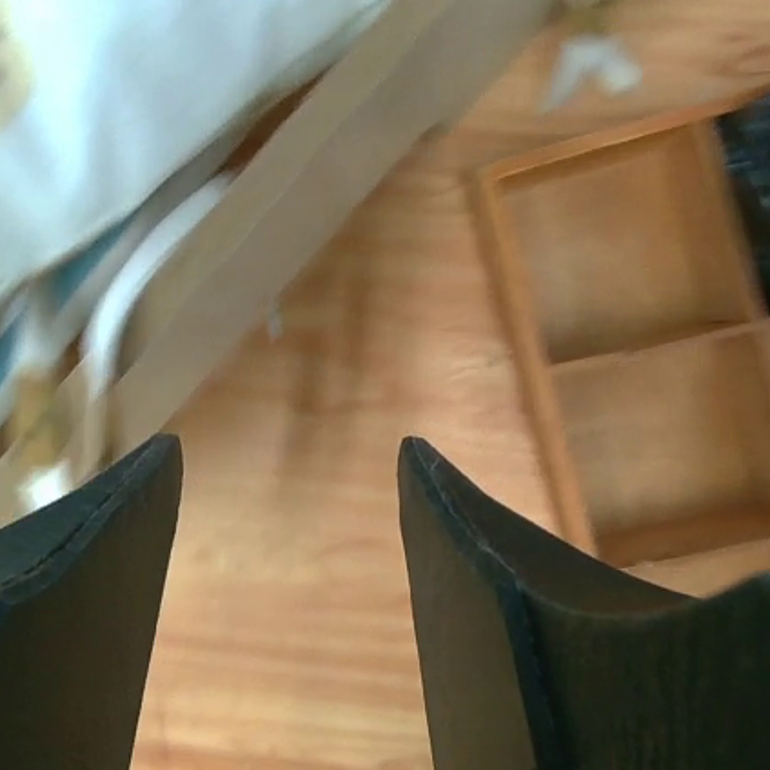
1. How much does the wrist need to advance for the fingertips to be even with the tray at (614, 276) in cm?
15.4
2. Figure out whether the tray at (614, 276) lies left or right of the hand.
right
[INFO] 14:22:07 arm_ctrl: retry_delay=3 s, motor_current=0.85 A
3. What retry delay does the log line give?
The log line gives a retry delay of 3 s.
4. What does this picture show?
Two dark gripper fingers point over a wood-grain surface, with a divided wooden box on the right and white cloth and a pale strip at the upper left.
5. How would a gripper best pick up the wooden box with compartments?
By pinching one of its walls.
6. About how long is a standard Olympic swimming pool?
50 metres
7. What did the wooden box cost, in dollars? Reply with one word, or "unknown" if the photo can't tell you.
Unknown
